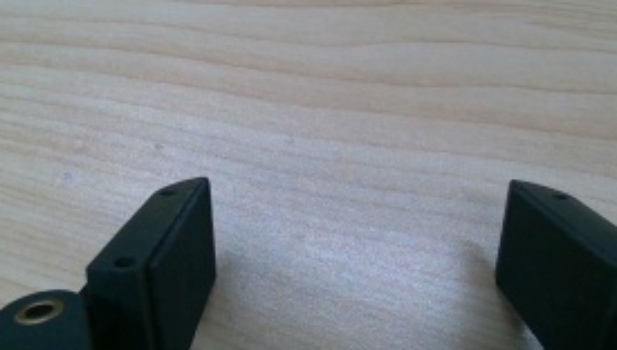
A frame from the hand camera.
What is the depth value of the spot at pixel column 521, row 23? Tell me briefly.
The distance from the camera to the spot at pixel column 521, row 23 is 5.9 inches.

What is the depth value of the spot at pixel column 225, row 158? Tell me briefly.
The distance from the camera to the spot at pixel column 225, row 158 is 4.9 inches.

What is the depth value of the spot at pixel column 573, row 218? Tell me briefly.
The distance from the camera to the spot at pixel column 573, row 218 is 3.0 inches.

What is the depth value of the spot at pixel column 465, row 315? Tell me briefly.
The distance from the camera to the spot at pixel column 465, row 315 is 4.0 inches.

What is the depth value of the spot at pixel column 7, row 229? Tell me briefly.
The distance from the camera to the spot at pixel column 7, row 229 is 4.4 inches.

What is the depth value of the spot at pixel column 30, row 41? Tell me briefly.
The distance from the camera to the spot at pixel column 30, row 41 is 5.6 inches.

